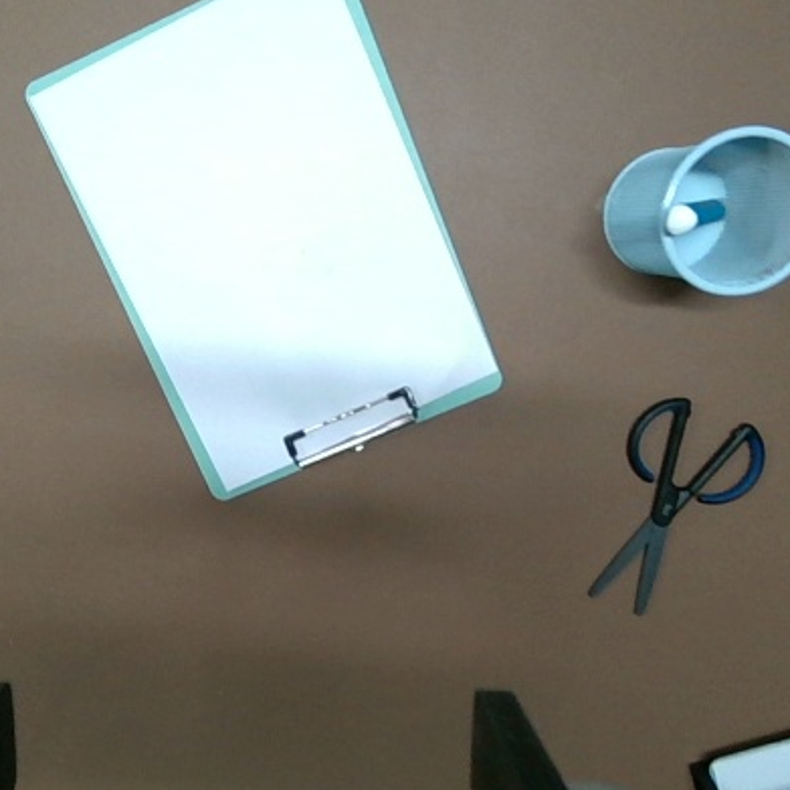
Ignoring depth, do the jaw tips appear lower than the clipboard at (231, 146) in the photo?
Yes.
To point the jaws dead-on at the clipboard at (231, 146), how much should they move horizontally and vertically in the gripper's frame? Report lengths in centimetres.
Left 3.2cm, then up 20.1cm.
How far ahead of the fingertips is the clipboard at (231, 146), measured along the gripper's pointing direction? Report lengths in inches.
Roughly 14.9in.
